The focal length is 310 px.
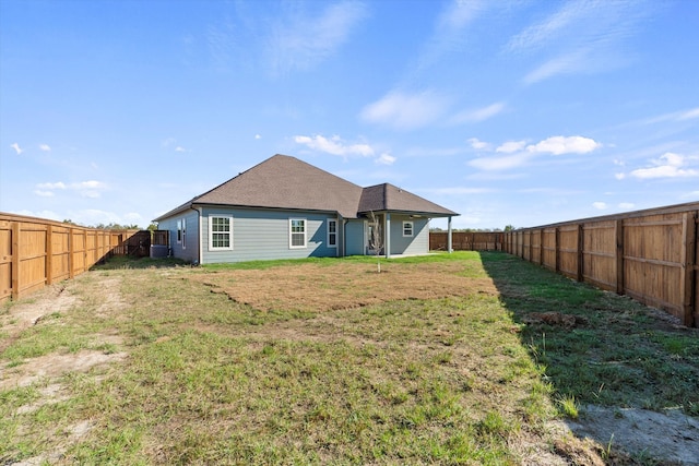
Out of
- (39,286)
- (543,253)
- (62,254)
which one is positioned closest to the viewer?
(39,286)

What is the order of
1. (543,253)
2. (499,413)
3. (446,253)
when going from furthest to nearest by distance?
(446,253) → (543,253) → (499,413)

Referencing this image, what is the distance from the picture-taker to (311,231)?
17125mm

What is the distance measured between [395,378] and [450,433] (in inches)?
36.0

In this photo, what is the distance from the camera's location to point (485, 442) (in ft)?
6.75

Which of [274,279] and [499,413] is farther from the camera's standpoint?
[274,279]

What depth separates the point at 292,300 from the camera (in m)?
6.70

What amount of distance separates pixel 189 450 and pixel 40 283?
9537 millimetres

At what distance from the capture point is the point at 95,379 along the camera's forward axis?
3111mm

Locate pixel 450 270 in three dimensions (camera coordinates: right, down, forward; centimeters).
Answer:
(394, 145, 1204)

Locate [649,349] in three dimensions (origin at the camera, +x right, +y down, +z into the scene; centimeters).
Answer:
(364, 142, 375)

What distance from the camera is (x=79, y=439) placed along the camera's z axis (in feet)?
7.12

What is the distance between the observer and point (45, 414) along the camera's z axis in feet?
8.13

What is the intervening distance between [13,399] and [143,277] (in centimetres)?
871

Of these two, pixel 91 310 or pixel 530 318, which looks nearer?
pixel 530 318

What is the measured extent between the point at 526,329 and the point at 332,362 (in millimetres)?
3020

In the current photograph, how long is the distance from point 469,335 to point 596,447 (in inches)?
92.0

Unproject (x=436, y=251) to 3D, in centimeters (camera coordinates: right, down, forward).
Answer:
(670, 143, 2384)

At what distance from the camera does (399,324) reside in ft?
16.2

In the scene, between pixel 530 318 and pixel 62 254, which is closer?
pixel 530 318

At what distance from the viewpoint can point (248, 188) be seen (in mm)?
15938

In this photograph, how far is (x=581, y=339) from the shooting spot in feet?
13.5

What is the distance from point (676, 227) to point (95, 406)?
8278 millimetres
